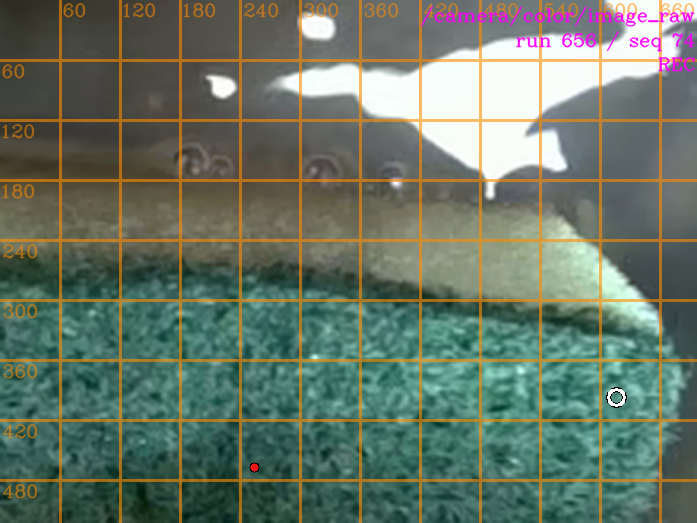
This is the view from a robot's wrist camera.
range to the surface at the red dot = 0.078 m
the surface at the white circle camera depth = 0.081 m
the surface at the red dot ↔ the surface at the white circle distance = 0.027 m
